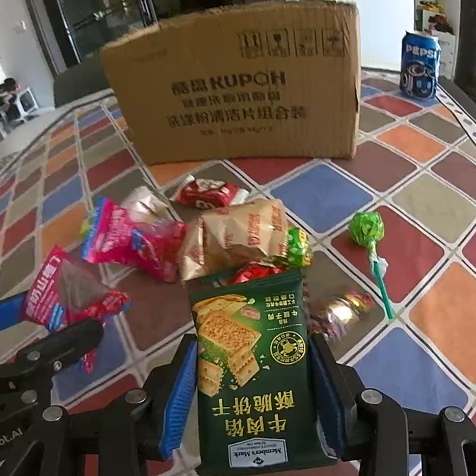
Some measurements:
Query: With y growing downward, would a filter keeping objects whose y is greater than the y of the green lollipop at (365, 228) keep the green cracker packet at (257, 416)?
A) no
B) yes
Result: B
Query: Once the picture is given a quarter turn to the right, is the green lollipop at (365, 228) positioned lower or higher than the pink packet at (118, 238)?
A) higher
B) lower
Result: B
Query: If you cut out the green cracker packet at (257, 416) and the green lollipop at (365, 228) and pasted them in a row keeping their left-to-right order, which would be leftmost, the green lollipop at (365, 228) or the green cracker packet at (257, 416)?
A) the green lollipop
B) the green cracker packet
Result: B
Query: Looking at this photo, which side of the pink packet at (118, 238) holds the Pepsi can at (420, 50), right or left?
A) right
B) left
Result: A
